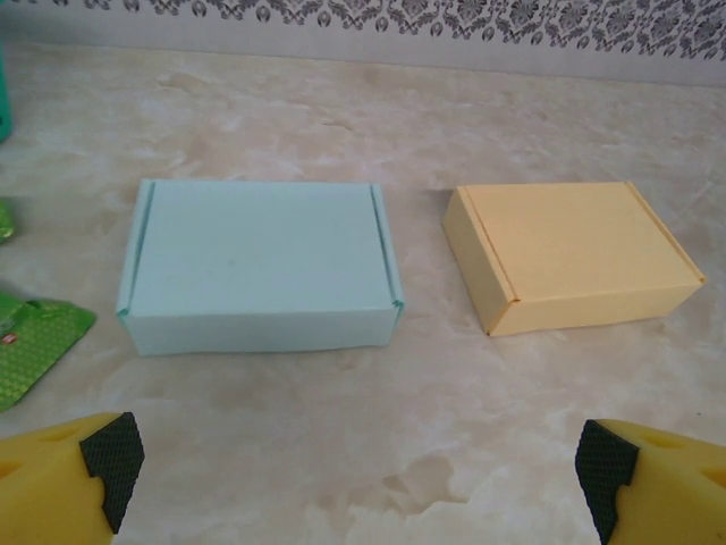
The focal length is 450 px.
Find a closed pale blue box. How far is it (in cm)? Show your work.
Position in the image: (259, 267)
Edge pixels: (124, 267), (396, 267)
Span in the image = 396 − 124 = 272 px
Physical span ≈ 15.3 cm
Depth = focal length × physical span ÷ span in the image = 450 × 15.3 ÷ 272 = 25.3 cm
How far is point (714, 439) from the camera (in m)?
0.278
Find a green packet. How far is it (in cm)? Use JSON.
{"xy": [28, 341], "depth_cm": 24.2}
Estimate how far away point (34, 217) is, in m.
0.302
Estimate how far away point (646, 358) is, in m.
0.308
